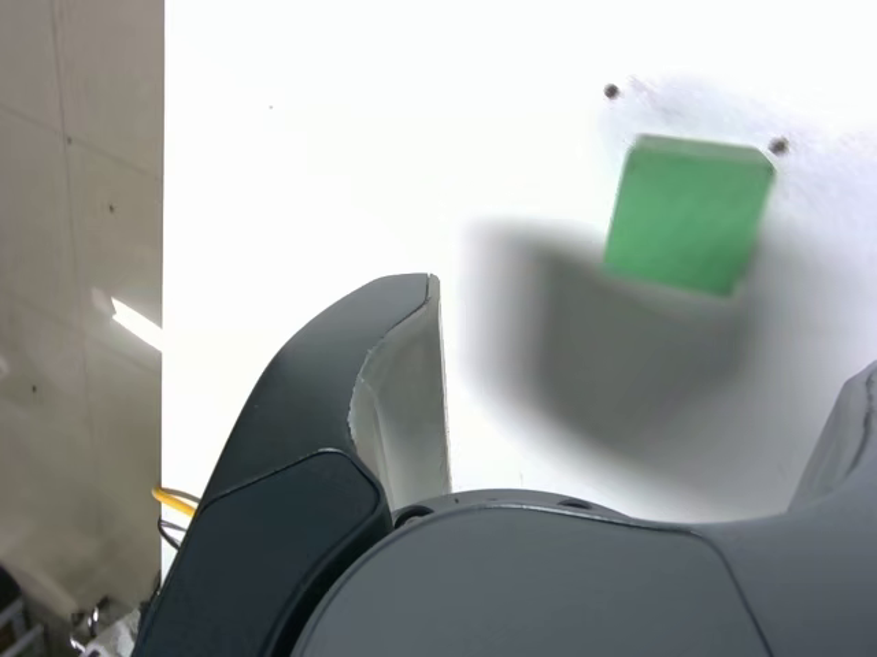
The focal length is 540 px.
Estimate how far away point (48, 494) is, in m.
2.251
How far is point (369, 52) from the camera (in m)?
0.216
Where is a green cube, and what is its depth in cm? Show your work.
Pixel: (689, 204)
Edges: (616, 196), (756, 227)
Apparent size = √((756 − 616)² + (227 − 196)²) = 143 px
Physical size ≈ 4.0 cm
Distance from the camera = focal length × physical size / apparent size = 540 × 4.0 / 143 = 15.1 cm
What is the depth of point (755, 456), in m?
0.224
